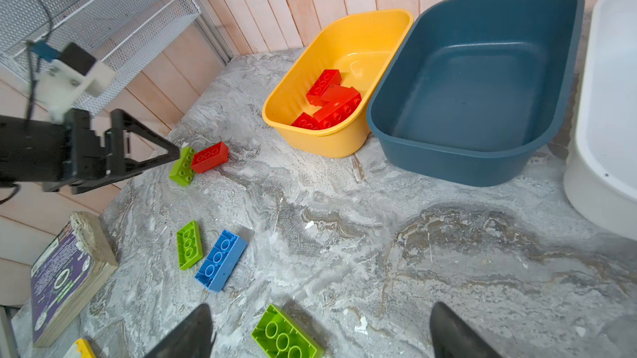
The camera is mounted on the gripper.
Input: distance left right from fingers to the blue lego at (212, 275)? Tell me briefly.
Output: Just about 13.6 cm to the left.
Input: Where is the dark teal container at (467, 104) relative to my fingertips, in my own frame? Reply in plain English.
Output: 18.2 cm to the right, 3.1 cm up and 25.4 cm forward, gripper frame.
Input: what's the side-to-side gap from the fingers to the lime green lego at (189, 241)
Reply in plain English.
Output: 20.0 cm to the left to line up with the lime green lego at (189, 241).
Input: side-to-side offset of the lime green brick at (182, 174) from fingertips
Tell me briefly.
Output: My estimate is 26.0 cm to the left.
